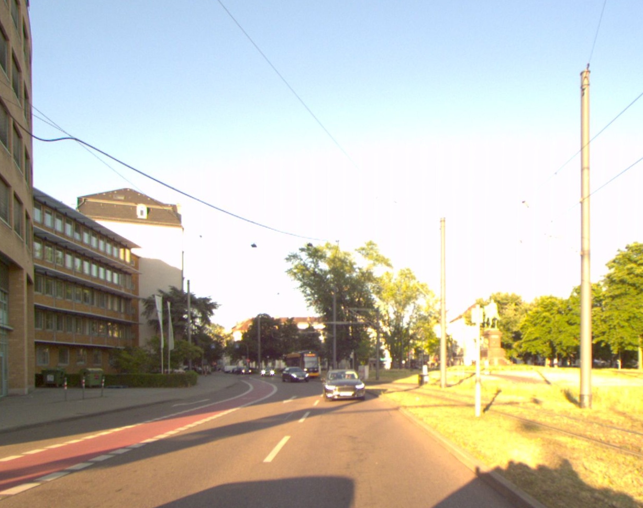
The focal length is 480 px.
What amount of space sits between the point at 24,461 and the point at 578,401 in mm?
18927

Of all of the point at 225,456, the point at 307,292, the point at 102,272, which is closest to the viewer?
the point at 225,456

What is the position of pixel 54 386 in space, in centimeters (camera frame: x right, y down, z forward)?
(-1964, 980, 3528)

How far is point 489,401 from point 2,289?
24209 millimetres

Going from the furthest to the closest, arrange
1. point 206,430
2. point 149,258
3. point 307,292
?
point 307,292, point 149,258, point 206,430

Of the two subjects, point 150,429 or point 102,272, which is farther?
point 102,272

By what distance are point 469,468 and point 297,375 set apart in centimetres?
4014

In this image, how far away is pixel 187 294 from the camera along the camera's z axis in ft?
198

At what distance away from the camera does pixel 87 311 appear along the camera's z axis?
49.9 meters

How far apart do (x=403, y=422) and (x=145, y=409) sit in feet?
43.4

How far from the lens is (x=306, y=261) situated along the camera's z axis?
7111 centimetres

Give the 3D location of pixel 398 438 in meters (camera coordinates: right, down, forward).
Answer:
(1.75, 4.08, 10.02)

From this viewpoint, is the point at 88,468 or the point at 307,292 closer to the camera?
the point at 88,468

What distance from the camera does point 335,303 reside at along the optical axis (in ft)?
231

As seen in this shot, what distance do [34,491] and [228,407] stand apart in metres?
14.2

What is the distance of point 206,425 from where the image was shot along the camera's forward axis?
1393 centimetres

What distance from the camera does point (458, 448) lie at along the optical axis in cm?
806

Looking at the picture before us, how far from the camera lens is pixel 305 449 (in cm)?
911

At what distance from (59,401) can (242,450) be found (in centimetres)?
1653

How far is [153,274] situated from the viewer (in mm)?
65176

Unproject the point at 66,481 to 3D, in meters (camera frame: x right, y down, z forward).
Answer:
(-3.94, 3.49, 7.03)

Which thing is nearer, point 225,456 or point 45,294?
point 225,456

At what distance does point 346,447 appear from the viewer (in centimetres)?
904
